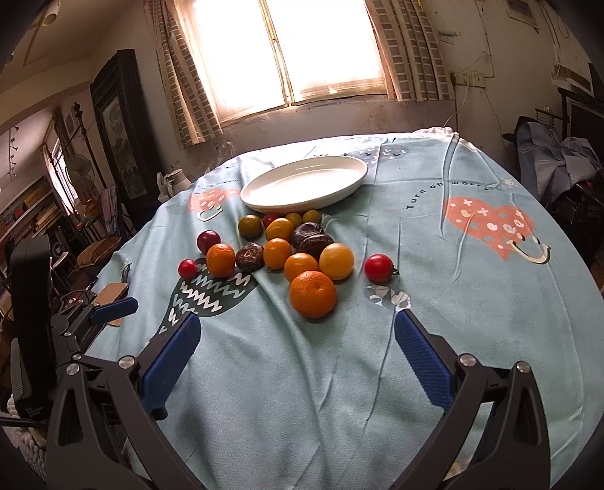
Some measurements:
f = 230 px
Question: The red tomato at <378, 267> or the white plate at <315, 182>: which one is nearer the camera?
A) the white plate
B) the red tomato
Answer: B

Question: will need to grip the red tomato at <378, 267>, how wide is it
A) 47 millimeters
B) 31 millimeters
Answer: B

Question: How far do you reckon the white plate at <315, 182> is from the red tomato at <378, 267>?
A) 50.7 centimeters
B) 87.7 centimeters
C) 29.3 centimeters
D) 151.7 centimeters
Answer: C

